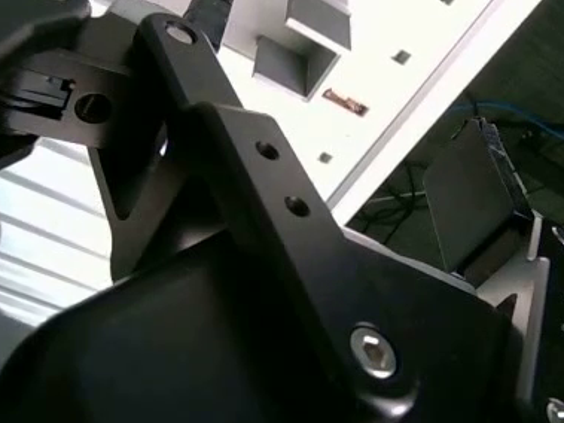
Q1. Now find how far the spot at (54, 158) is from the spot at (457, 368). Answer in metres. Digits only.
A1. 0.338

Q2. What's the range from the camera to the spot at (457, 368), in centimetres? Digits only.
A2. 8.6

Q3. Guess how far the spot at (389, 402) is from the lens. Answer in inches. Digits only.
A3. 2.6

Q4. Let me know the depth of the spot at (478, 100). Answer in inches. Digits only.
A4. 49.0

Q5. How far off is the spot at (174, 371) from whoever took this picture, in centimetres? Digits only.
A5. 6.7

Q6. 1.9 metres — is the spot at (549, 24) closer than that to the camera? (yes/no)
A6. Yes

